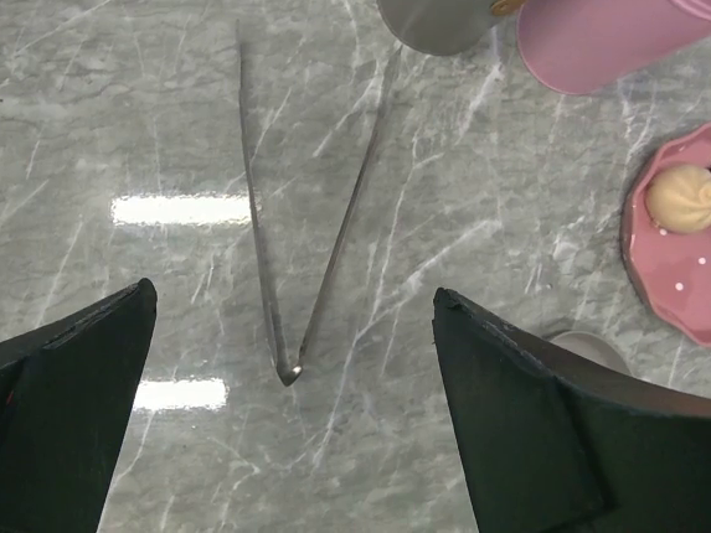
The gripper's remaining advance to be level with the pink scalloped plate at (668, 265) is 17.3 cm.
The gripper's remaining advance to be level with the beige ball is 20.3 cm.
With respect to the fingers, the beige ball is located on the right.
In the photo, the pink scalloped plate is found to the right of the gripper.
